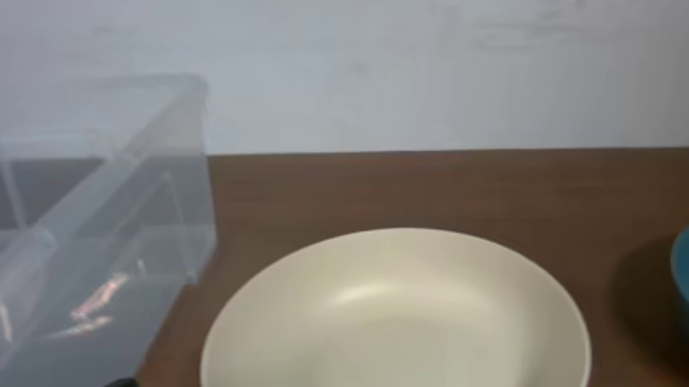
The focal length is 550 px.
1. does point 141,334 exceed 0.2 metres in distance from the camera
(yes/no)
yes
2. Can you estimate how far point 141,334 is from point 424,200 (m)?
0.273 metres
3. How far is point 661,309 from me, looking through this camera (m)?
0.349 metres
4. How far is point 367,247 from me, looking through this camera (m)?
0.382 metres
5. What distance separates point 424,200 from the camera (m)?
0.519 metres
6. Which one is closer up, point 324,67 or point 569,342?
point 569,342
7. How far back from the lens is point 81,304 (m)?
0.288 metres
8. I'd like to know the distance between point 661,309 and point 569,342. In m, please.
0.119 metres
